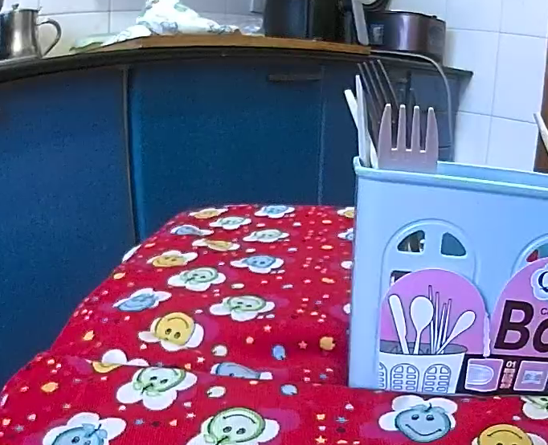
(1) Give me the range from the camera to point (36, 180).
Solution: Approximately 0.620 m
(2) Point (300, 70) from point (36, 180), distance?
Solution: Approximately 0.559 m
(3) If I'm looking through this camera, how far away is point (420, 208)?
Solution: Approximately 0.215 m
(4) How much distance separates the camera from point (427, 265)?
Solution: Approximately 0.220 m
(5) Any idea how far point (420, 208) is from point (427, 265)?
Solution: Approximately 0.027 m
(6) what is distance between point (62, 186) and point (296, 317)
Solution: Approximately 0.479 m
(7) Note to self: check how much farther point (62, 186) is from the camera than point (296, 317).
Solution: Approximately 0.343 m
